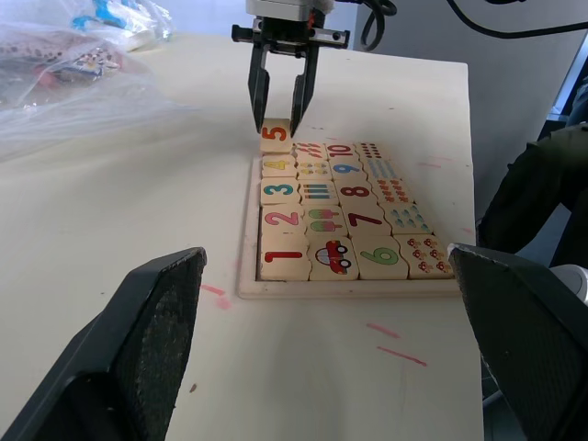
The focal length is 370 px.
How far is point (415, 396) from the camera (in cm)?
14.8
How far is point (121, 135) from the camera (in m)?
0.34
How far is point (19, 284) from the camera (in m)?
0.18
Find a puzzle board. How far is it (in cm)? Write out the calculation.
Pixel: (337, 227)
Edge pixels: (246, 219), (433, 219)
Apparent size = 433 - 246 = 187 px
Real size ~ 12.9 cm
Depth = focal length * real size / apparent size = 370 * 12.9 / 187 = 25.5 cm
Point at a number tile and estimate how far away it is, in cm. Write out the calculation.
Pixel: (285, 261)
Edge pixels: (260, 257), (307, 257)
Apparent size = 307 - 260 = 47 px
Real size ~ 2.7 cm
Depth = focal length * real size / apparent size = 370 * 2.7 / 47 = 21.3 cm
